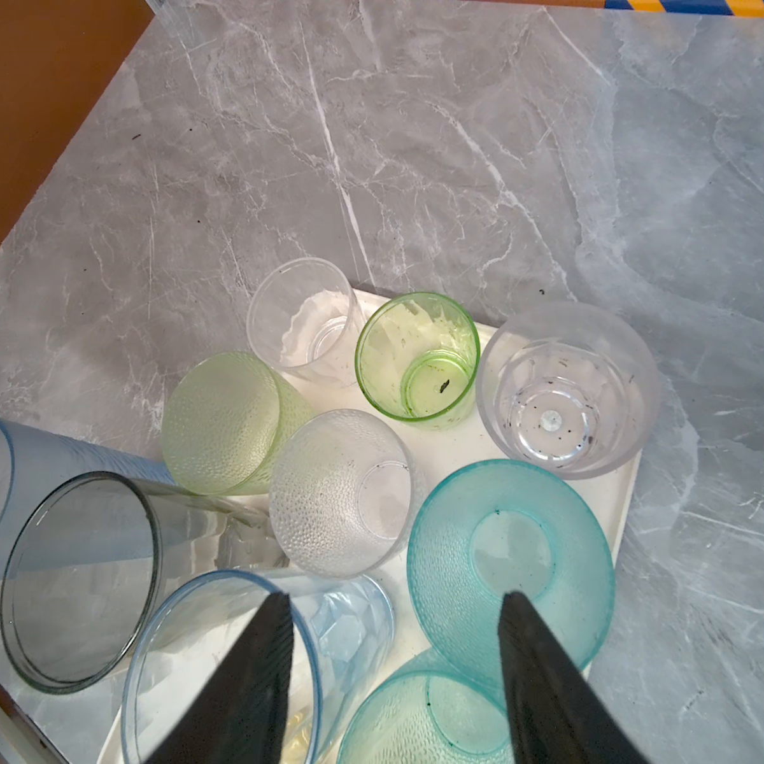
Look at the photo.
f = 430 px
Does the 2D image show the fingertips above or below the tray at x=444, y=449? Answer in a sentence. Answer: The fingertips appear below the tray at x=444, y=449 in the 2D image.
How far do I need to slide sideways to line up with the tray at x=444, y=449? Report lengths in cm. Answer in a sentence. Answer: To line the gripper up with the tray at x=444, y=449, it needs to move 3.3 centimetres right.
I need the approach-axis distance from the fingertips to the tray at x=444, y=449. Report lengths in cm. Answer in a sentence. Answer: In the pointing direction, the distance still to close between the jaws and the tray at x=444, y=449 is 18.4 centimetres.
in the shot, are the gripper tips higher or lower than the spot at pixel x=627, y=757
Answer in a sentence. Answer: The gripper tips are higher in the shot.
